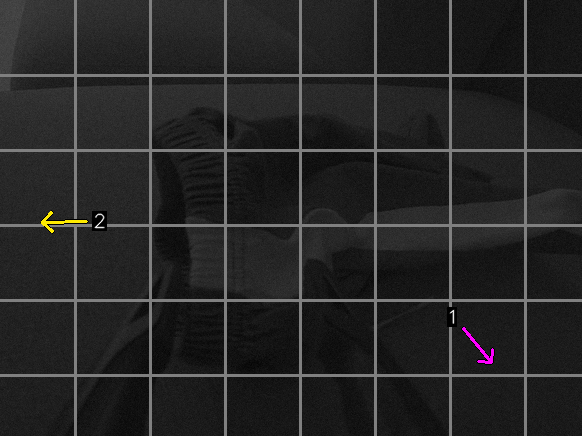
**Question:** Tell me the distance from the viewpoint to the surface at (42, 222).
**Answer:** About 7.1 inches

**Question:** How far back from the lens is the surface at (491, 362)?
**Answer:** About 8.1 inches

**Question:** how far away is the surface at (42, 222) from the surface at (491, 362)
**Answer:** About 10.6 inches

